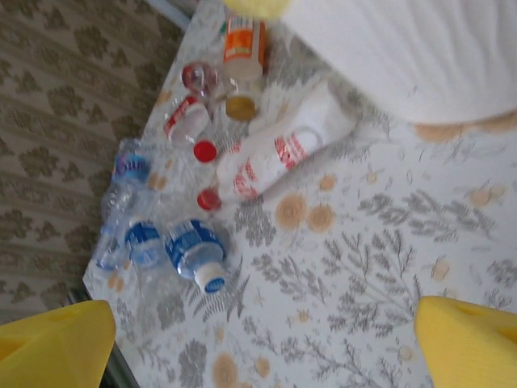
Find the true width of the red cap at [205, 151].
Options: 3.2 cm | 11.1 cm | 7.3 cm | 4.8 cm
3.2 cm
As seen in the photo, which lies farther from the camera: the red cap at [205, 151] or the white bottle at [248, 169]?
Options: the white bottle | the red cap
the red cap
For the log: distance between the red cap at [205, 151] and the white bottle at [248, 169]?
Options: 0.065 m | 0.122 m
0.122 m
